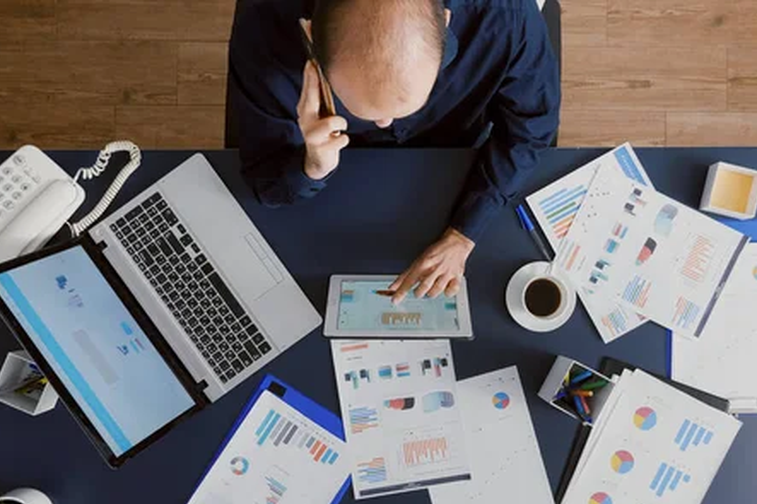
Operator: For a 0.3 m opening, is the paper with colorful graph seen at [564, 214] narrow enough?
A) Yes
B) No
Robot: A)
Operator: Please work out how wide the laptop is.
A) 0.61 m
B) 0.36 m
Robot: B)
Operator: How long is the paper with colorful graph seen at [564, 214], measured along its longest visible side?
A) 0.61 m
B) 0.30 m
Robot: B)
